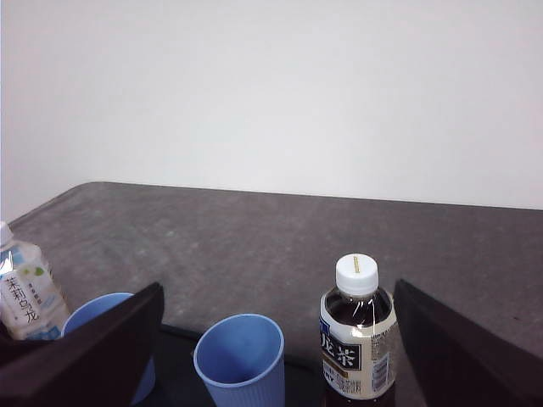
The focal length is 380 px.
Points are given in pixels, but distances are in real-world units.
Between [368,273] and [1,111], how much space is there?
111.5cm

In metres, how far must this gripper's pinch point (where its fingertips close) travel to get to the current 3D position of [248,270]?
0.510

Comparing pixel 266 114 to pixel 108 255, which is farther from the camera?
pixel 266 114

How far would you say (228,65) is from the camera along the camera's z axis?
29.45 inches

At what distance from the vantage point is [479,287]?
1.739 ft

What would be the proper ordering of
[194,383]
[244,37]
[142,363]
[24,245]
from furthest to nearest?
[244,37]
[194,383]
[24,245]
[142,363]

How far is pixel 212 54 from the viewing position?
748 mm

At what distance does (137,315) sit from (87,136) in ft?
3.217

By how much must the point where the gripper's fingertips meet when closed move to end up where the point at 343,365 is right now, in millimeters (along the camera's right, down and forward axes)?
(48, 95, 168)

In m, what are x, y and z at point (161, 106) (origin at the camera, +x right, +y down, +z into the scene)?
(-0.257, -0.212, 0.845)

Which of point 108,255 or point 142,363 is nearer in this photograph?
point 142,363

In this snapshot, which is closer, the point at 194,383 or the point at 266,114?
the point at 194,383

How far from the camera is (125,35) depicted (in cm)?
79.0

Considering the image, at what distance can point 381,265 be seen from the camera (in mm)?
595

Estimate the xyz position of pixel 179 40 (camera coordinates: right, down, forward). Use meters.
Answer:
(-0.194, -0.319, 0.756)

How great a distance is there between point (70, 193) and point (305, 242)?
2.201 feet

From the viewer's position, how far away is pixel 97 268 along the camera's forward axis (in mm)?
681

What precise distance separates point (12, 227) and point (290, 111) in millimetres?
671

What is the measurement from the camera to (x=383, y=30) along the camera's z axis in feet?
2.057

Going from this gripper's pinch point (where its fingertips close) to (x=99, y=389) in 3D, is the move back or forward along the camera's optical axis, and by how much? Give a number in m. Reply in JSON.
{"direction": "back", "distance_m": 0.036}

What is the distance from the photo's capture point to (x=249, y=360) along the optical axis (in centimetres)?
39.9

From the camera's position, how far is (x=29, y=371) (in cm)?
7.4

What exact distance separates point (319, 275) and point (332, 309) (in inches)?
11.93

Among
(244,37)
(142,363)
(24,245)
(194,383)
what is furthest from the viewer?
(244,37)

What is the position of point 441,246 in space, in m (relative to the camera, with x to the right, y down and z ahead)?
(0.264, 0.071, 0.620)

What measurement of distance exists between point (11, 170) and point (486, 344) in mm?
1322

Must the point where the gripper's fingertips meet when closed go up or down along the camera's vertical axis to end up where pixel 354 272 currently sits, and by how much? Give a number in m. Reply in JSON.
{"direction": "down", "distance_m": 0.022}
